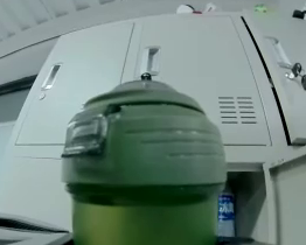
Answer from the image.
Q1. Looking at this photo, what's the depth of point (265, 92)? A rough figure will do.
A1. Approximately 33 centimetres.

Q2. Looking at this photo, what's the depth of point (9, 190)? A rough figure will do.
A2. Approximately 30 centimetres.

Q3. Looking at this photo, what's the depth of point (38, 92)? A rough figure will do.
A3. Approximately 44 centimetres.

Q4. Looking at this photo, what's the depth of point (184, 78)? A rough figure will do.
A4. Approximately 37 centimetres.

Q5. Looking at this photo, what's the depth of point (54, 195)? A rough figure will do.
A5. Approximately 28 centimetres.

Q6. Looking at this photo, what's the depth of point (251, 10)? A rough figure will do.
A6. Approximately 46 centimetres.

